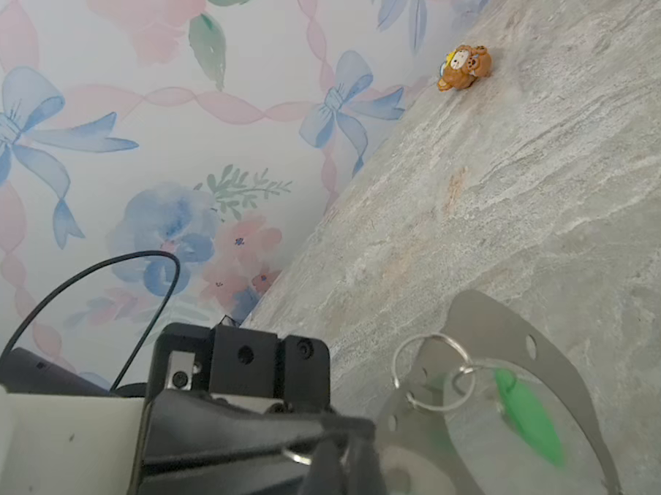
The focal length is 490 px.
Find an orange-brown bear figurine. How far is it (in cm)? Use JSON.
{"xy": [469, 61], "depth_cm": 60.3}
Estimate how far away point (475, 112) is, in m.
0.59
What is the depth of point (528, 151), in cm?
49.1
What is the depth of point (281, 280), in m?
0.69
